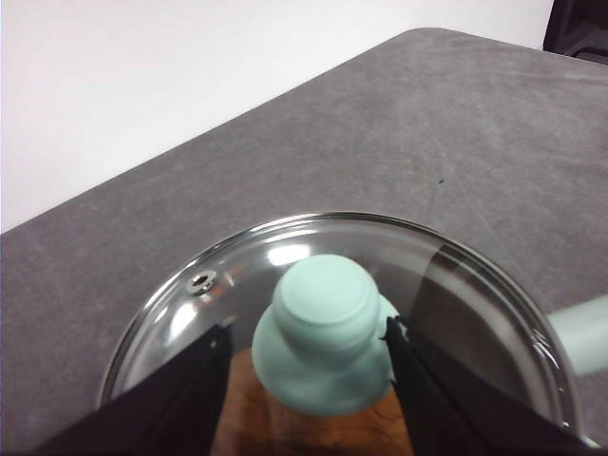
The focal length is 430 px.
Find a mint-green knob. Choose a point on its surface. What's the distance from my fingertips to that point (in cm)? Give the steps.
Where the fingertips would meet: at (314, 332), depth ≈ 12.3 cm
Mint-green knob: at (323, 324), depth ≈ 11.5 cm
Ahead = object depth - fingertip depth = 11.5 - 12.3 = -0.8 cm
Right of the fingertips ≈ 0.2 cm
Down from the fingertips ≈ -0.4 cm
Total distance = sqrt(ahead^2 + right^2 + down^2) = sqrt((-0.8)^2 + 0.2^2 + (-0.4)^2) = 0.9 cm
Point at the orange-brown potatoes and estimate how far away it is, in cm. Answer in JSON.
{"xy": [242, 400], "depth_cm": 15.3}
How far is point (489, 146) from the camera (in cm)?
48.4
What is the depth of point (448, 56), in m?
0.66
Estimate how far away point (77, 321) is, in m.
0.35
